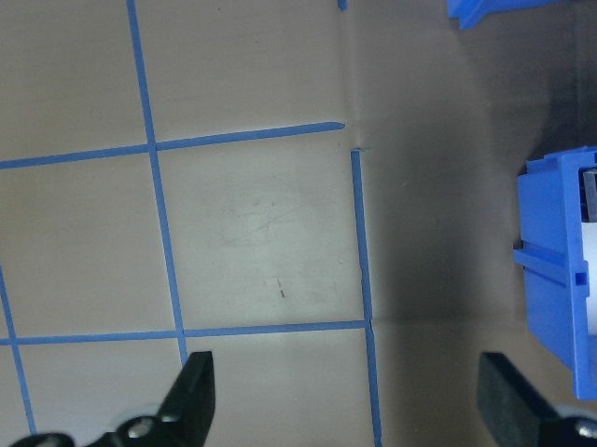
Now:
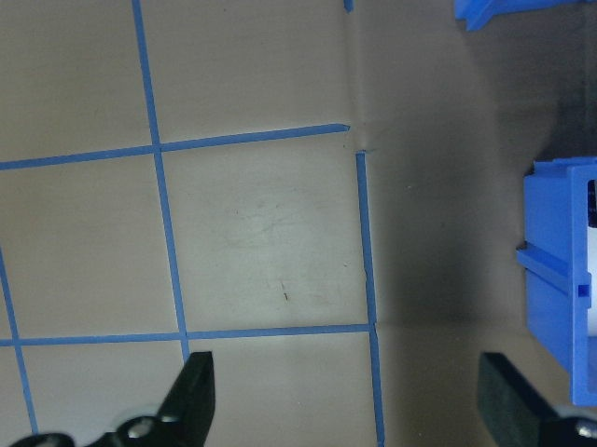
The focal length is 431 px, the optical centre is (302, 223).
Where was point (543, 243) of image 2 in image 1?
[536, 239]
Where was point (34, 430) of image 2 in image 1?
[33, 430]
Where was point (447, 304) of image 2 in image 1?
[442, 301]
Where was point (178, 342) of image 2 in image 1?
[175, 340]
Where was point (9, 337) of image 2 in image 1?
[6, 336]
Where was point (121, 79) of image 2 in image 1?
[116, 78]
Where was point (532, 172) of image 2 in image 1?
[525, 172]
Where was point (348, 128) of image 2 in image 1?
[343, 126]
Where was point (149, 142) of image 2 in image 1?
[144, 141]
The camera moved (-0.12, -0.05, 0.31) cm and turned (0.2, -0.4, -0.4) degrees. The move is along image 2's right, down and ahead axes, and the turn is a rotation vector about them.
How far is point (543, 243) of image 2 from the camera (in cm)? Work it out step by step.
Match in image 1: (536, 239)
Lens distortion: small
Corrected for the turn = (536, 239) rotated by (-0.2, 0.4, 0.4) degrees = (540, 242)
Shift in x = 540 - 543 = -3 px, too small to triangulate
Depth ≈ 43.3 cm
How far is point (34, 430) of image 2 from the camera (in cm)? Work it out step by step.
Match in image 1: (33, 430)
Lens distortion: small
Corrected for the turn = (33, 430) rotated by (-0.2, 0.4, 0.4) degrees = (35, 429)
Shift in x = 35 - 34 = 1 px, too small to triangulate
Depth ≈ 61.2 cm
